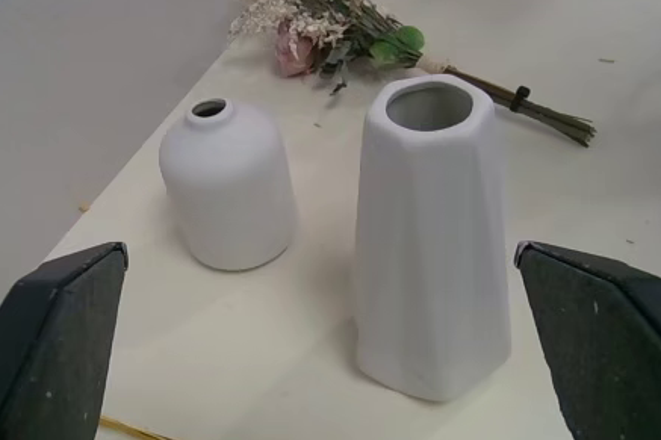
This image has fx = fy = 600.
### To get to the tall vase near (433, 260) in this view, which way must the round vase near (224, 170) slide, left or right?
Right

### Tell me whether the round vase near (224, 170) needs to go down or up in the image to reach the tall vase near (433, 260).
Down

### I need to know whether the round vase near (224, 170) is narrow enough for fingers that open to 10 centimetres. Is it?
Yes

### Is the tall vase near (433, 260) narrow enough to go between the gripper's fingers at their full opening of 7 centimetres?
Yes

